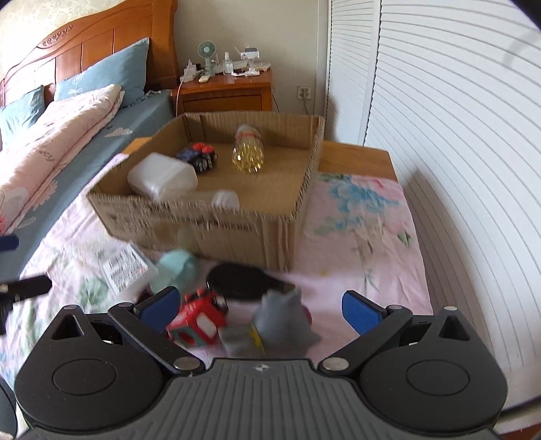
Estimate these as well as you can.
estimated depth of the grey toy seen at (282, 321) (cm) = 17.8
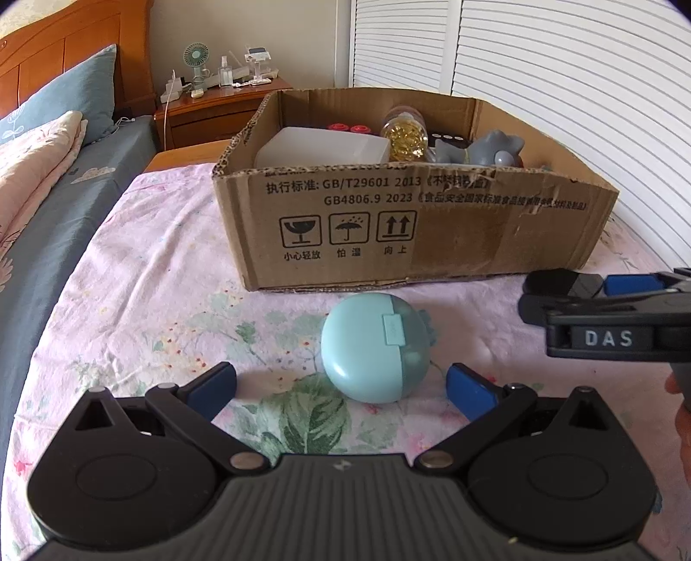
estimated depth of the nightstand seen at (216, 99) (cm) = 83.3
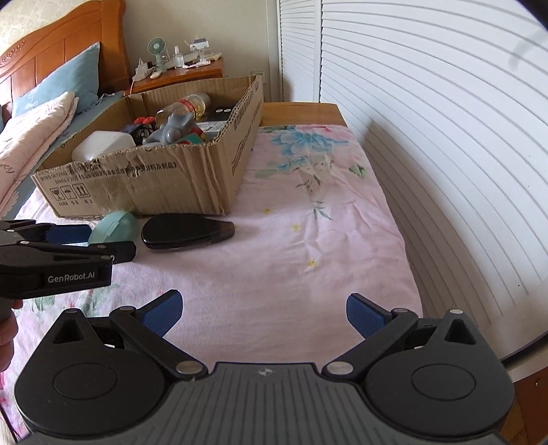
estimated depth of the pink sheet seen at (308, 239) (cm) = 20.7
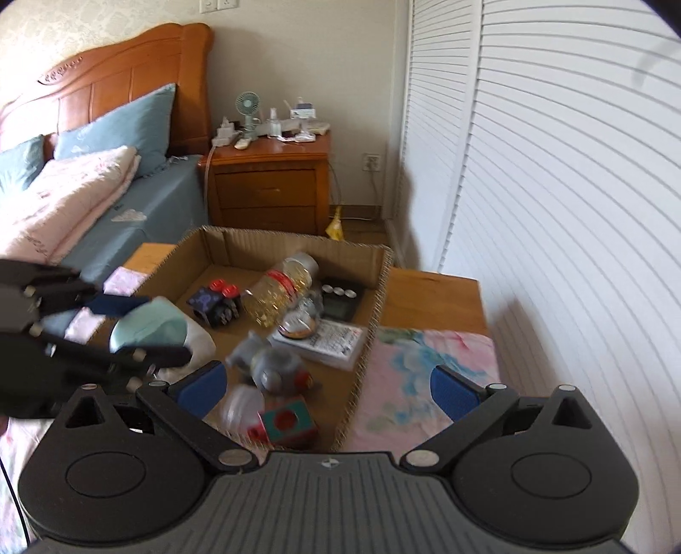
estimated depth of the wooden nightstand seen at (273, 188) (cm) = 109.1
